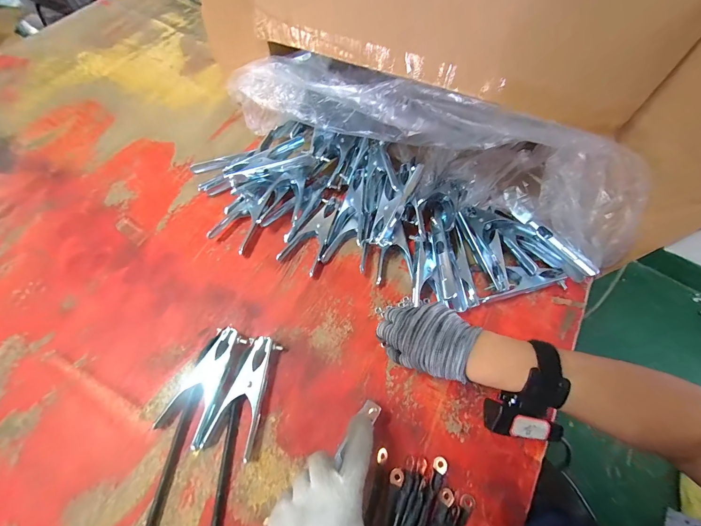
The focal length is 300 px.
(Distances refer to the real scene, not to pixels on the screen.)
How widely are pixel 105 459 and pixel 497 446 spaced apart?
1.533 ft

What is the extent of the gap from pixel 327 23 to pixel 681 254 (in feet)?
6.18

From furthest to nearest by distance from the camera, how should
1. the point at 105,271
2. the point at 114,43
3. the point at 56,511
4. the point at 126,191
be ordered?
the point at 114,43
the point at 126,191
the point at 105,271
the point at 56,511

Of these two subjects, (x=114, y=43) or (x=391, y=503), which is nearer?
(x=391, y=503)

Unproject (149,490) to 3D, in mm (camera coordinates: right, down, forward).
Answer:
(-228, 257, 338)

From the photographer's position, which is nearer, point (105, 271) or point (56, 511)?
point (56, 511)

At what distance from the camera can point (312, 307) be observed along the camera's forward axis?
1.406 ft

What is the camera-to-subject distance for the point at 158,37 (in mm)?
677

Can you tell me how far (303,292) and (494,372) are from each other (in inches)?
10.39

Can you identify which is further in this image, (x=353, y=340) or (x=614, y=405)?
(x=353, y=340)

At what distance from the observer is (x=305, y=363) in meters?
0.40

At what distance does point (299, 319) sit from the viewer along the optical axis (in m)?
0.42

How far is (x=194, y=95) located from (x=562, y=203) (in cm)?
67.6

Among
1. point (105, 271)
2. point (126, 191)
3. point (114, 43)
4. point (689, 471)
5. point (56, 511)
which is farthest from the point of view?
point (114, 43)

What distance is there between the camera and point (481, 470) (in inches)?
13.82

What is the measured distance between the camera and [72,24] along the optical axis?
67.9 cm

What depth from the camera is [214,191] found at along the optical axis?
0.51 meters

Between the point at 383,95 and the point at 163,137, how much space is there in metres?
0.42

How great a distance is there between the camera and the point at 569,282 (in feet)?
1.46

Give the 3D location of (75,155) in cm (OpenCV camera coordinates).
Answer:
(-48.5, -18.9, 52.7)

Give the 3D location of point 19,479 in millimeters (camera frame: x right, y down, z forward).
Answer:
(-372, 244, 336)

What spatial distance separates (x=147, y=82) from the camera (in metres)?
0.60

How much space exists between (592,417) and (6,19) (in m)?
2.65
